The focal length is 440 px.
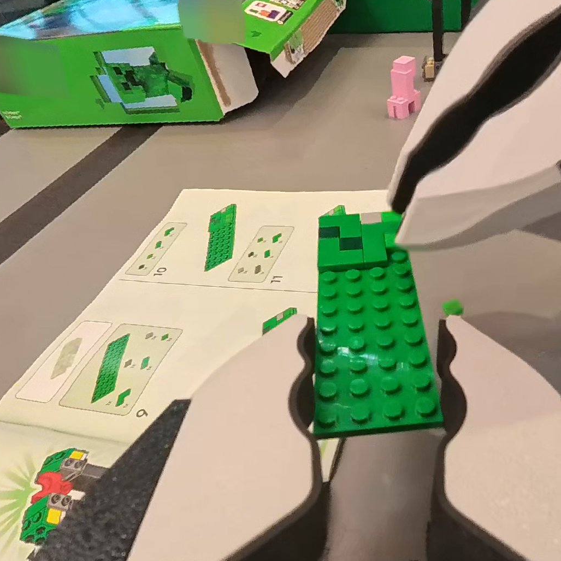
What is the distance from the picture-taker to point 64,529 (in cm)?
7.1

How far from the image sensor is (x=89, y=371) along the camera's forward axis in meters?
0.249

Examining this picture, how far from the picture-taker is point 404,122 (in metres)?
0.376

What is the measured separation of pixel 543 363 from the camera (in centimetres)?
17.2

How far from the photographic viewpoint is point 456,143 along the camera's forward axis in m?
0.133

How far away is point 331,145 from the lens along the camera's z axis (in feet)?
1.240

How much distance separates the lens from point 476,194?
0.355ft

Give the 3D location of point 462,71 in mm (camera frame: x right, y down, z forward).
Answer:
(53, -58, 126)

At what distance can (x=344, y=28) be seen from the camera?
1.900 feet

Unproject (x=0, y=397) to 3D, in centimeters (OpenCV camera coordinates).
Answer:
(-13.8, 6.4, 25.8)

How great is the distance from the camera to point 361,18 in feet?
1.830

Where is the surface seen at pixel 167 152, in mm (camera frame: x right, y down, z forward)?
(-89, -107, 444)
